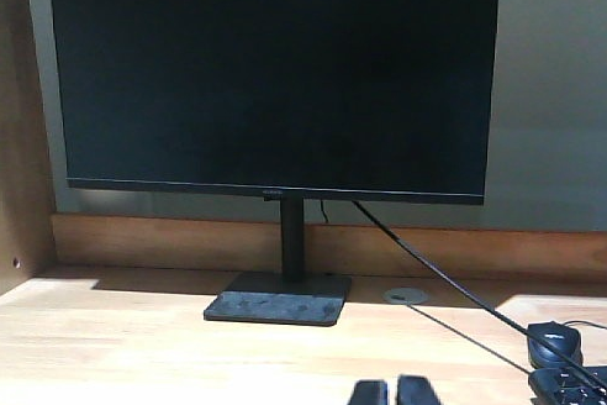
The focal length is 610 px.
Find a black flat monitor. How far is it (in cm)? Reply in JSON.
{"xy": [274, 93], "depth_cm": 74.9}
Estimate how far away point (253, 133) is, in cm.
76.5
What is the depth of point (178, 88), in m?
0.752
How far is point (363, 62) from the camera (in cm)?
73.5
